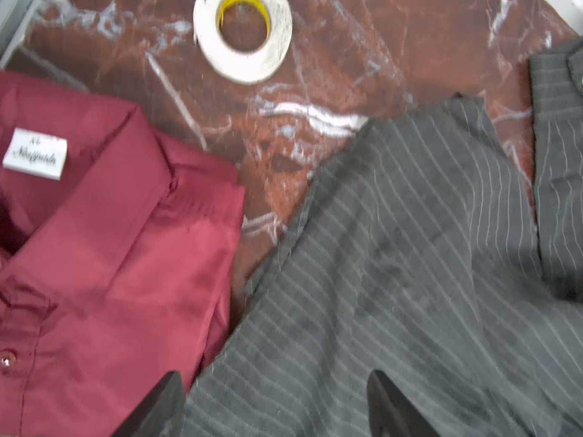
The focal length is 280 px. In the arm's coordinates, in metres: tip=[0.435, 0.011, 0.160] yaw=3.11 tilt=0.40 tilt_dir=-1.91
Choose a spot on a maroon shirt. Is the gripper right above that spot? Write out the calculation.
Maroon shirt: pixel (52, 290)
Going straight down, the gripper lands at: (250, 276)
Error right in the picture ≈ -0.132 m
Error up in the picture ≈ 0.005 m, ignoring height (the point only appears below the landing spot because of the viewpoint)
Picture right, in the arm's axes = (cos(yaw), sin(yaw)) = (cos(3.11), sin(3.11)) = (-1.000, 0.032)
Picture up, in the arm's axes = (-sin(yaw), cos(yaw)) = (-0.032, -1.000)
Move = error right · picture right + error up · picture up = -0.132 · (-1.000, 0.032) + 0.005 · (-0.032, -1.000) = (0.132, -0.009) m
Goal = tip + move = (0.435, 0.011) + (0.132, -0.009) = (0.567, 0.002) m
Length of the move = √(0.132² + (-0.009)²) = 0.132 m
Lined up (within 0.02 m)? 0.132 ≥ 0.02, so no
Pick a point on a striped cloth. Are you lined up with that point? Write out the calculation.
Striped cloth: pixel (412, 279)
Going straight down, the gripper lands at: (250, 276)
Error right in the picture ≈ 0.145 m
Error up in the picture ≈ -0.008 m
Picture right, in the arm's axes = (cos(yaw), sin(yaw)) = (cos(3.11), sin(3.11)) = (-1.000, 0.032)
Picture up, in the arm's axes = (-sin(yaw), cos(yaw)) = (-0.032, -1.000)
Move = error right · picture right + error up · picture up = 0.145 · (-1.000, 0.032) + (-0.008) · (-0.032, -1.000) = (-0.145, 0.013) m
Goal = tip + move = (0.435, 0.011) + (-0.145, 0.013) = (0.290, 0.024) m
Length of the move = √((-0.145)² + 0.013²) = 0.146 m
Lined up (within 0.02 m)? 0.146 ≥ 0.02, so no
